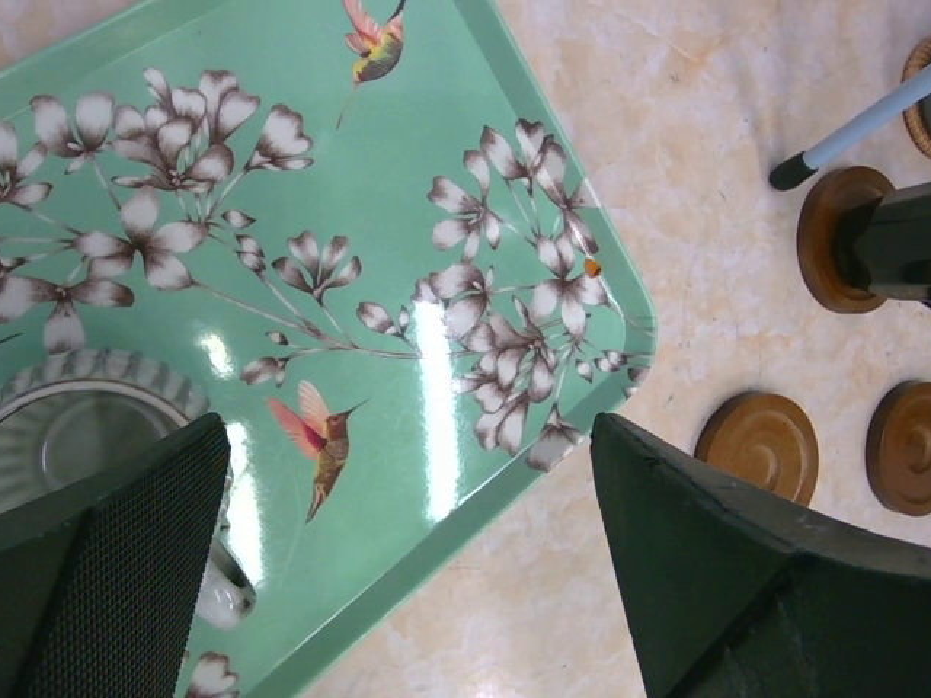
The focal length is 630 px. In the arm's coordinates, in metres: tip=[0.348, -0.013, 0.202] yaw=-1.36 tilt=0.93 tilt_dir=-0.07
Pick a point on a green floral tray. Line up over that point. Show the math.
Green floral tray: at (364, 191)
Where the gripper would land: (285, 392)
Error right in the image ~ 0.041 m
Error up in the image ~ 0.104 m
Image right, in the arm's axes = (cos(yaw), sin(yaw)) = (cos(-1.36), sin(-1.36)) = (0.209, -0.978)
Image up, in the arm's axes = (-sin(yaw), cos(yaw)) = (0.978, 0.209)
Move = error right * image right + error up * image up = 0.041 * (0.209, -0.978) + 0.104 * (0.978, 0.209) = (0.110, -0.018) m
New position = tip + move = (0.348, -0.013) + (0.110, -0.018) = (0.458, -0.031) m
Length of the move = sqrt(0.110**2 + (-0.018)**2) = 0.111 m
Lined up before the move (within 0.02 m)? 0.111 >= 0.02, so no
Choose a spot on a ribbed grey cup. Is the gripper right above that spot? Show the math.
Ribbed grey cup: at (60, 438)
Where the gripper would land: (285, 392)
Error right in the image ~ -0.100 m
Error up in the image ~ -0.018 m
Image right, in the arm's axes = (cos(yaw), sin(yaw)) = (cos(-1.36), sin(-1.36)) = (0.209, -0.978)
Image up, in the arm's axes = (-sin(yaw), cos(yaw)) = (0.978, 0.209)
Move = error right * image right + error up * image up = -0.100 * (0.209, -0.978) + (-0.018) * (0.978, 0.209) = (-0.039, 0.094) m
New position = tip + move = (0.348, -0.013) + (-0.039, 0.094) = (0.309, 0.081) m
Length of the move = sqrt((-0.039)**2 + 0.094**2) = 0.102 m
Lined up (within 0.02 m)? 0.102 >= 0.02, so no
